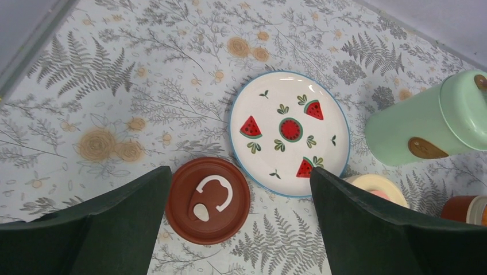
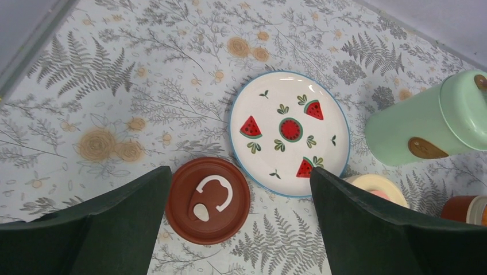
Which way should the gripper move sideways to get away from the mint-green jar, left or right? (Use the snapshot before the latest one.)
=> Left
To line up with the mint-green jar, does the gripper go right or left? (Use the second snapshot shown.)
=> Right
